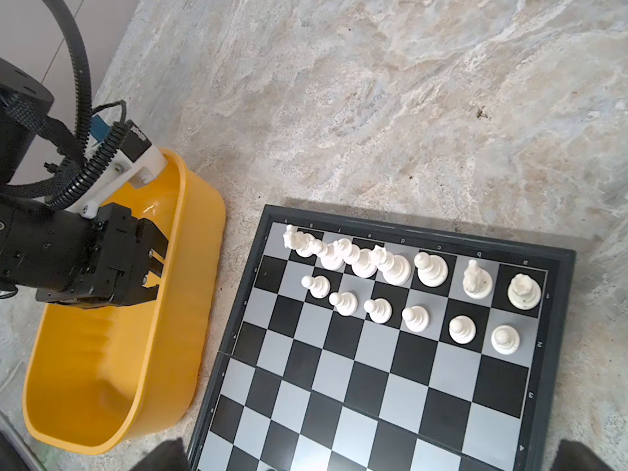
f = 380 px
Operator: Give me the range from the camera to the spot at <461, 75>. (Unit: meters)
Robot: 0.308 m
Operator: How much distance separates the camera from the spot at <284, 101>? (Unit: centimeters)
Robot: 41.6 cm
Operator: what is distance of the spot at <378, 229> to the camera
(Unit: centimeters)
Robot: 28.5 cm
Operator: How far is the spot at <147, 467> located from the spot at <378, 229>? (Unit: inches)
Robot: 8.7 in
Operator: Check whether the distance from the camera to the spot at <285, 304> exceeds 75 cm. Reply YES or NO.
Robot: NO
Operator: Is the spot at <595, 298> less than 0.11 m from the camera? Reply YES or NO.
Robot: NO
